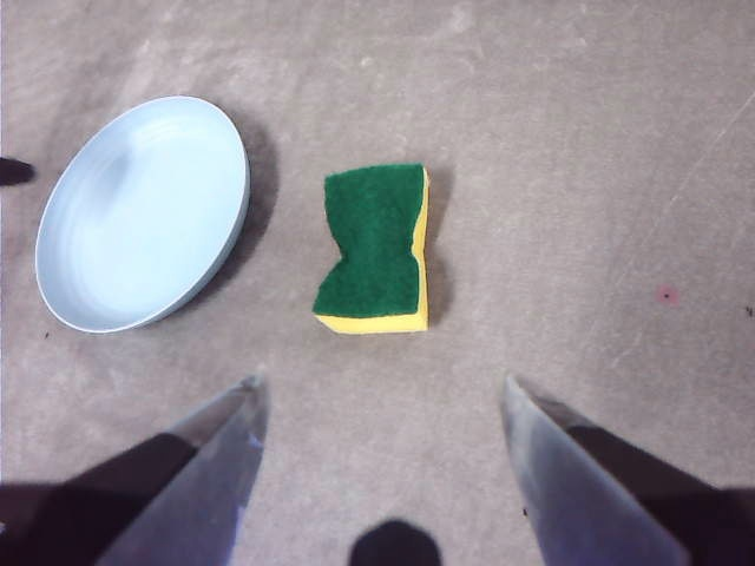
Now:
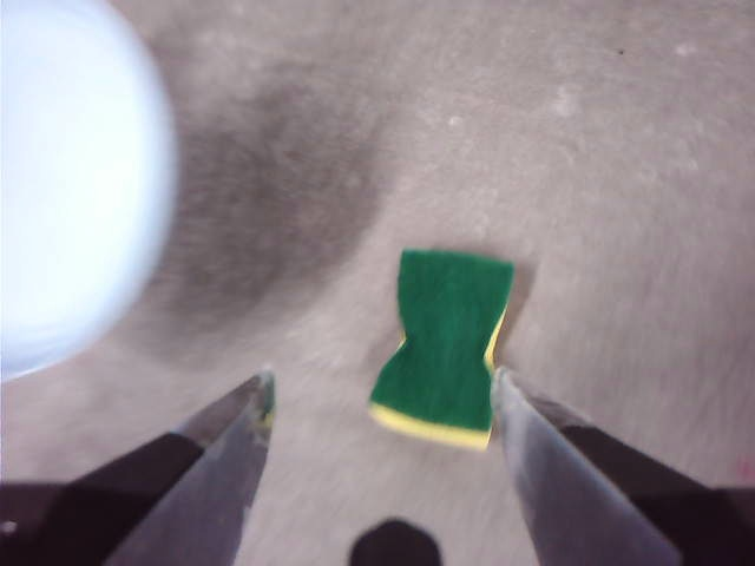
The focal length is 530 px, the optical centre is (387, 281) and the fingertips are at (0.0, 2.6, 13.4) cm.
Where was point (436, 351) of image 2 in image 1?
[363, 253]
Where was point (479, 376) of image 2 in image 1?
[405, 264]
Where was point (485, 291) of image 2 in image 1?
[400, 192]
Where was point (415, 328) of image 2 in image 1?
[345, 240]
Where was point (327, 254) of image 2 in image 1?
[270, 205]
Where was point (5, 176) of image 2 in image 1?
out of view
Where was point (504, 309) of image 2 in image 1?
[422, 205]
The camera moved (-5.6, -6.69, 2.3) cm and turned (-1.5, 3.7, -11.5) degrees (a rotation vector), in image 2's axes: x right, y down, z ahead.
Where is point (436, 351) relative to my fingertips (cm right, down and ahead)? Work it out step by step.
Same point in image 1: (363, 253)
Lens distortion: small
With the camera's turn undone = (363, 253) rotated by (1.5, -3.7, 11.5) degrees = (336, 231)
Shift in y = 231 − 351 = -120 px
Pixels from centre = 231 − 281 = -50 px
Depth = (focal length × move down − pixels from centre × move ahead) / shift = (530 × (-6.69) − (-50) × 2.3) / (-120) = (-3545.7 − (-115)) / (-120) = -3430.7 / (-120) = 28.6 cm
Right of the camera = (x − centre x) × depth / focal length = (436 − 387) × 28.6 / 530 = 2.6 cm
Down from the camera = (y − centre y) × depth / focal length = (351 − 281) × 28.6 / 530 = 3.8 cm
From the fingertips = (right, down, depth) − fingertips = (2.6, 3.8, 28.6) − (0.0, 2.6, 13.4) = (2.6, 1.2, 15.2) cm
If I closed now, would that point be between the fingertips? no
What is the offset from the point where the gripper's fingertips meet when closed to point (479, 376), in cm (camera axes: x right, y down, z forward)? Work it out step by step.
Same point in image 1: (405, 264)
Lens distortion: small
With the camera's turn undone = (405, 264) rotated by (1.5, -3.7, 11.5) degrees = (375, 251)
Shift in y = 251 − 376 = -125 px
Pixels from centre = 251 − 281 = -30 px
Depth = (focal length × move down − pixels from centre × move ahead) / shift = (530 × (-6.69) − (-30) × 2.3) / (-125) = (-3545.7 − (-69)) / (-125) = -3476.7 / (-125) = 27.8 cm
Right of the camera = (x − centre x) × depth / focal length = (479 − 387) × 27.8 / 530 = 4.8 cm
Down from the camera = (y − centre y) × depth / focal length = (376 − 281) × 27.8 / 530 = 5.0 cm
From the fingertips = (right, down, depth) − fingertips = (4.8, 5.0, 27.8) − (0.0, 2.6, 13.4) = (4.8, 2.4, 14.4) cm
If I closed now, would that point be between the fingertips? no
